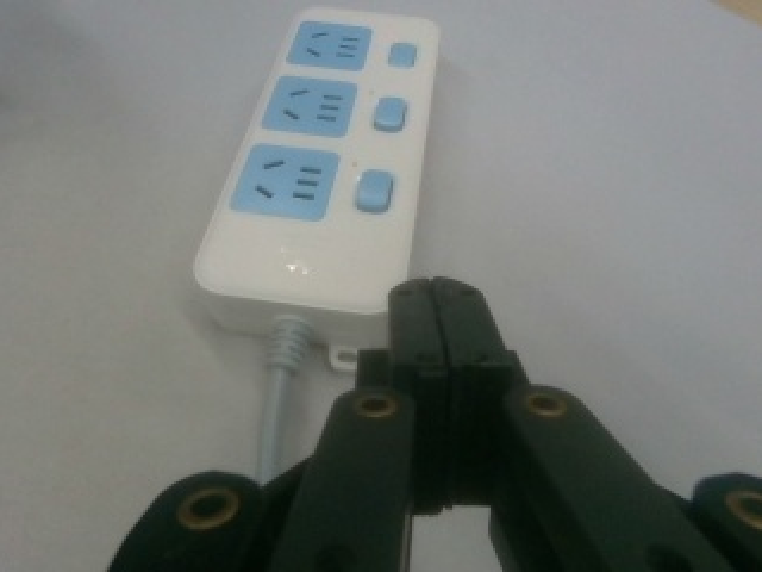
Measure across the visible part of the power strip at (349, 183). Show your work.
Real span: about 7.2 cm
Opposite edges: (242, 148), (416, 206)
Span in pixels = sqrt((416 - 242)^2 + (206 - 148)^2) = 183 px
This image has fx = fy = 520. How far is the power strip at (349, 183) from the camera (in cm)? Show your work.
Depth = focal length * real span / span in pixels = 520 * 7.2 / 183 = 20.5 cm
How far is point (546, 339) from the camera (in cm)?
19.3
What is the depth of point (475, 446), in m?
0.081
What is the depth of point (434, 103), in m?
0.261
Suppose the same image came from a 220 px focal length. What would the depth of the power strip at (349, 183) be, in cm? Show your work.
Depth = focal length * real span / span in pixels = 220 * 7.2 / 183 = 8.7 cm
